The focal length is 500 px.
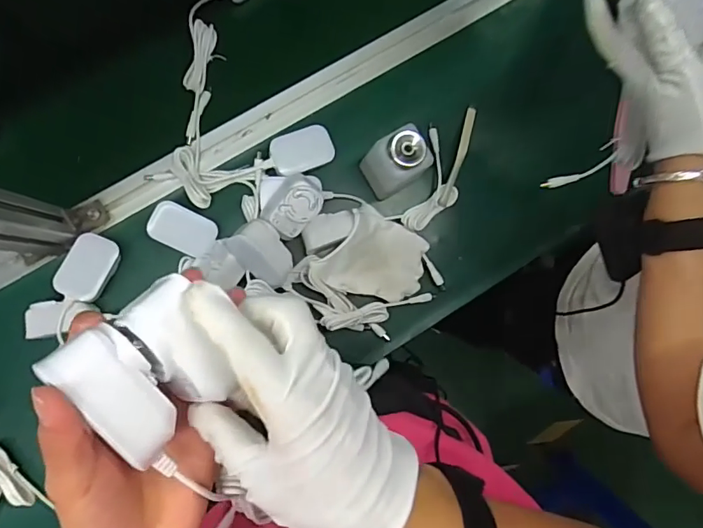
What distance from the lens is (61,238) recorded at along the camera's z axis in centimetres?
53.0

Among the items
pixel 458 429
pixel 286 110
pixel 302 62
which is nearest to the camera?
pixel 458 429

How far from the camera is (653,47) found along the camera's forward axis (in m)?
0.35

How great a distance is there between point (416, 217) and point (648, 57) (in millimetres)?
281

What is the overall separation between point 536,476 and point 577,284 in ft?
3.17

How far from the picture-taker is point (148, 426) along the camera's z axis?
234 millimetres

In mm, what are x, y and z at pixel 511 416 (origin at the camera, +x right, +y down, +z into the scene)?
(457, 435, 1416)

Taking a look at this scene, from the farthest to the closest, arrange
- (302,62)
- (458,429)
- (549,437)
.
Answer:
(549,437) → (302,62) → (458,429)

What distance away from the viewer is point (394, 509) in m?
0.23

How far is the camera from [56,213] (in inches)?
21.01

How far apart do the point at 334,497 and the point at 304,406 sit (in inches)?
1.78

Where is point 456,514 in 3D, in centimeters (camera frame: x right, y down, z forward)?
(5.4, 12.7, 25.3)

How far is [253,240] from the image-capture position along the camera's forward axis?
0.50 metres

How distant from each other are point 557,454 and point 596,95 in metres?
1.06

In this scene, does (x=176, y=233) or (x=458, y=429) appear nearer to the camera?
(x=458, y=429)

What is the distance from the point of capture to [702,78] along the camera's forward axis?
34.2 cm

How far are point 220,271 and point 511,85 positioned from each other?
1.397 ft

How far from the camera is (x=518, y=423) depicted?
140.3cm

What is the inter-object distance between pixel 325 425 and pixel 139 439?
87mm

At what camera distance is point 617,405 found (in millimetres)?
556

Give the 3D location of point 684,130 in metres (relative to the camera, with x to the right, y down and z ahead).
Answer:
(0.236, -0.095, 0.353)

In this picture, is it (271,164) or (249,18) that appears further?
(249,18)
